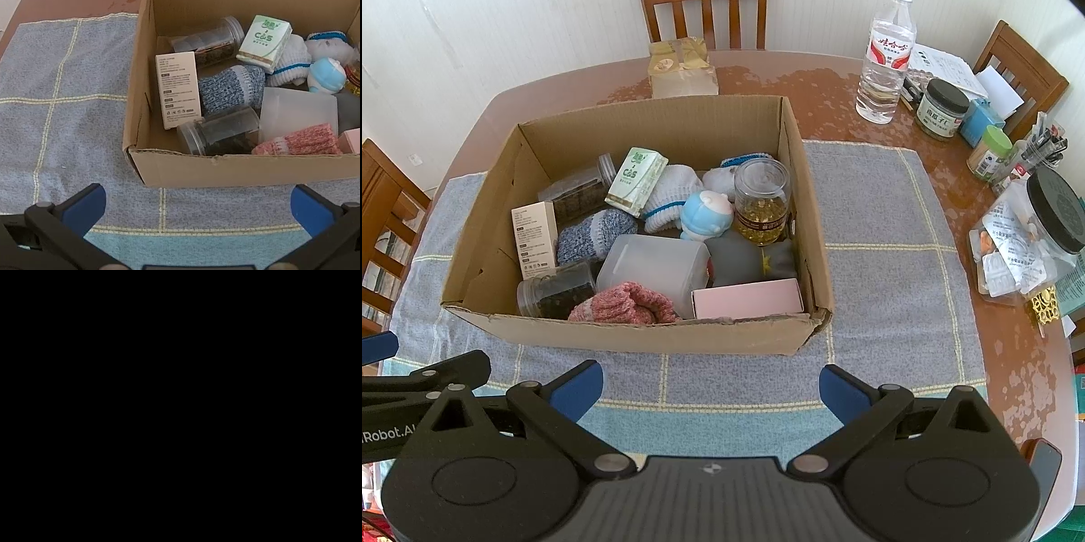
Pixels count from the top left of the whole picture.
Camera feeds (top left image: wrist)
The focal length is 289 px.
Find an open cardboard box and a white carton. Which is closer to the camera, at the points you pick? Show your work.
Open cardboard box: at (240, 165), depth ≈ 21.4 cm
White carton: at (178, 87), depth ≈ 29.5 cm
Comparison: 21.4 < 29.5
Closer: open cardboard box
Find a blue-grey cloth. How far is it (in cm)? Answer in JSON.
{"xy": [54, 98], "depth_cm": 33.1}
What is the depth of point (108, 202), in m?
0.276
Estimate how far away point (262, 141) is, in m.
0.275
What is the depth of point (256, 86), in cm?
30.0
